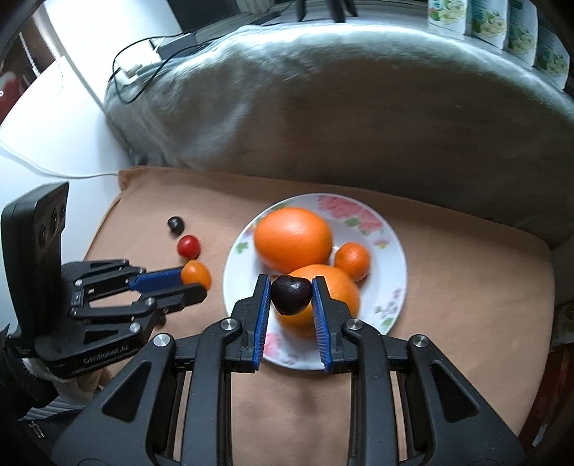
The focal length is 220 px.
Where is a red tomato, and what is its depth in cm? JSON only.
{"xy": [188, 246], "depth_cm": 26.8}
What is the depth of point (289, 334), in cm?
19.3
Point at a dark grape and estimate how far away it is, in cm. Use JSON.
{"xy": [176, 223], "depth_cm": 30.1}
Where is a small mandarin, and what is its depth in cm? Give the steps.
Location: (352, 260)
Opposite edges: (339, 248), (369, 271)
Apparent size = √((369 - 339)² + (271 - 248)²) = 38 px
Physical size ≈ 3.5 cm
Depth = focal length · physical size / apparent size = 220 · 3.5 / 38 = 20.3 cm
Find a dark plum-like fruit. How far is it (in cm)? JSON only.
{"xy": [290, 293], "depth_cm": 11.4}
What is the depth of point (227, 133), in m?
0.227
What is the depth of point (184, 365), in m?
0.061
